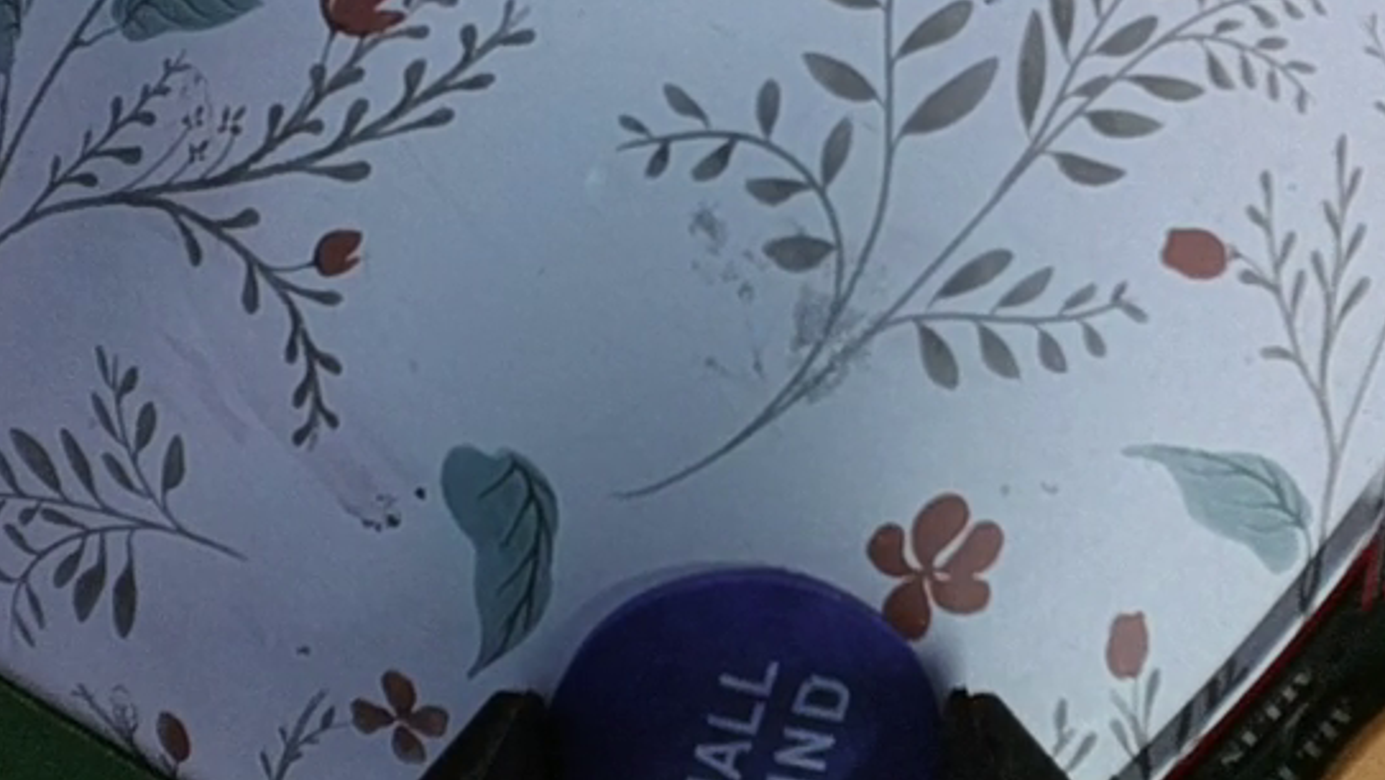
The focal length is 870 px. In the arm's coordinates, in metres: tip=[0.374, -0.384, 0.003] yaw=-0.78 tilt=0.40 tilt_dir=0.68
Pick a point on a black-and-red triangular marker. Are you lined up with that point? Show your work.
Black-and-red triangular marker: at (1258, 727)
Going straight down, the gripper lands at: (744, 734)
Error right in the picture ≈ 0.070 m
Error up in the picture ≈ -0.008 m
Picture right, in the arm's axes = (cos(yaw), sin(yaw)) = (cos(-0.78), sin(-0.78)) = (0.711, -0.703)
Picture up, in the arm's axes = (-sin(yaw), cos(yaw)) = (0.703, 0.711)
Move = error right × picture right + error up × picture up = 0.070 × (0.711, -0.703) + (-0.008) × (0.703, 0.711) = (0.044, -0.055) m
New position = tip + move = (0.374, -0.384) + (0.044, -0.055) = (0.418, -0.439) m
Length of the move = √(0.044² + (-0.055)²) = 0.070 m
Lined up (within 0.02 m)? 0.070 ≥ 0.02, so no
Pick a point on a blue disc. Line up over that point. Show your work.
Blue disc: at (749, 778)
Going straight down, the gripper lands at: (744, 734)
Error right in the picture ≈ 0.000 m
Error up in the picture ≈ -0.004 m
Picture right, in the arm's axes = (cos(yaw), sin(yaw)) = (cos(-0.78), sin(-0.78)) = (0.711, -0.703)
Picture up, in the arm's axes = (-sin(yaw), cos(yaw)) = (0.703, 0.711)
Move = error right × picture right + error up × picture up = 0.000 × (0.711, -0.703) + (-0.004) × (0.703, 0.711) = (-0.003, -0.003) m
New position = tip + move = (0.374, -0.384) + (-0.003, -0.003) = (0.371, -0.387) m
Length of the move = √((-0.003)² + (-0.003)²) = 0.004 m
Lined up already (within 0.02 m)? 0.004 < 0.02, so yes
